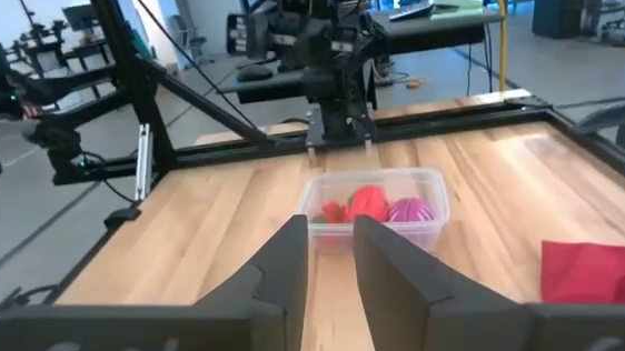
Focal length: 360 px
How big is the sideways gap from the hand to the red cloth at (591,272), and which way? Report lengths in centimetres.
For the red cloth at (591,272): 23 centimetres right.
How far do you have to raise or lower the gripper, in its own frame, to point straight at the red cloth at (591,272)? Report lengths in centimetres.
Move 13 centimetres down.
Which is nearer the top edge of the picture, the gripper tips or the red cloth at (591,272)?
The gripper tips are closer to the top edge than the red cloth at (591,272).
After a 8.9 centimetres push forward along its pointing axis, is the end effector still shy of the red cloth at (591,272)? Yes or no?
yes
